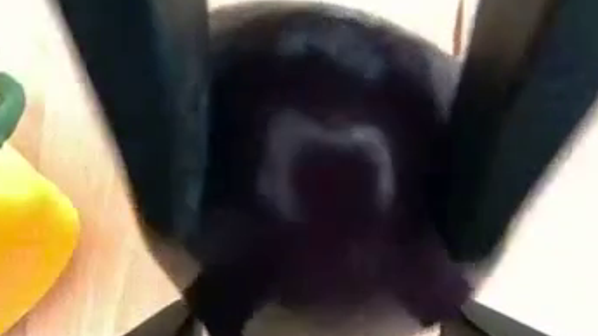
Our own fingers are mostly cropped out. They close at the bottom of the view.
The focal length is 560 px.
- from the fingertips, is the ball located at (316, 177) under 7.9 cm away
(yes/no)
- Yes
